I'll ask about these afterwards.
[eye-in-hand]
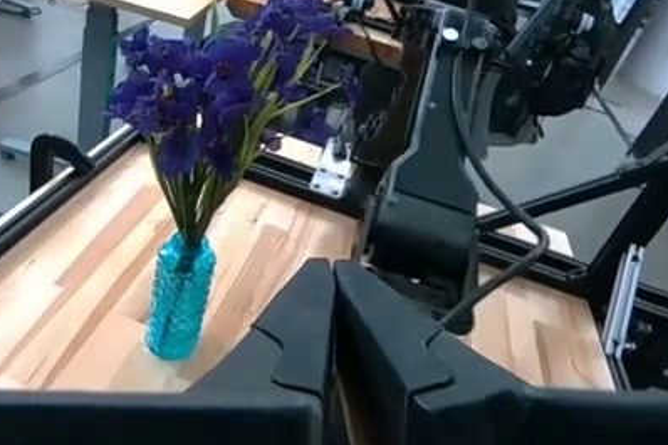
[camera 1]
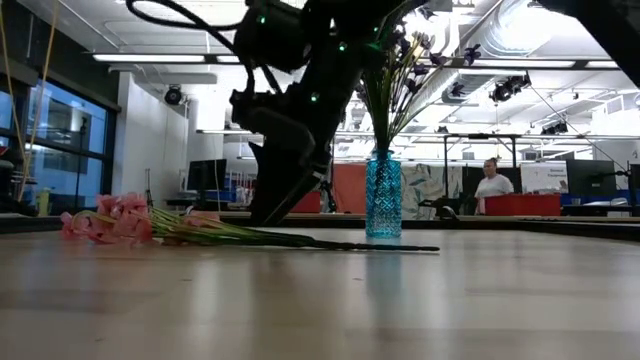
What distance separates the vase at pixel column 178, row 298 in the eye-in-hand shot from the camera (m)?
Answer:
approx. 0.511 m
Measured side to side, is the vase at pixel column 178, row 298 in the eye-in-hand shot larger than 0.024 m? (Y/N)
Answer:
Y
